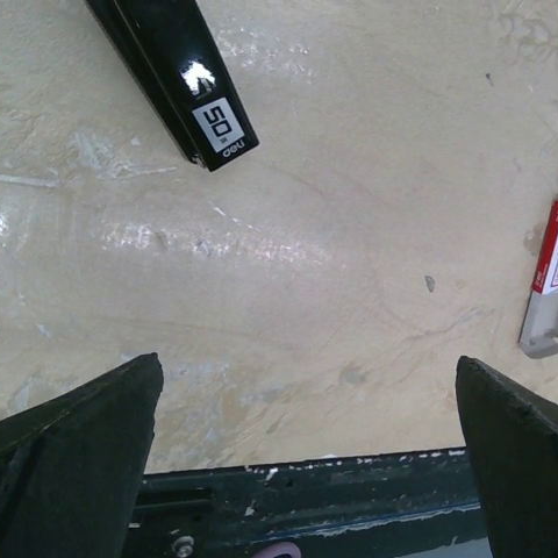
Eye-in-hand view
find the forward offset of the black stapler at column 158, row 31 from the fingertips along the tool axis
8.6 cm
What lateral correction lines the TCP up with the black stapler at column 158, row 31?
Left by 4.9 cm
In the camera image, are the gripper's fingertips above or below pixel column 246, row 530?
Above
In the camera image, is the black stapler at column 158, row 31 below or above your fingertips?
Above
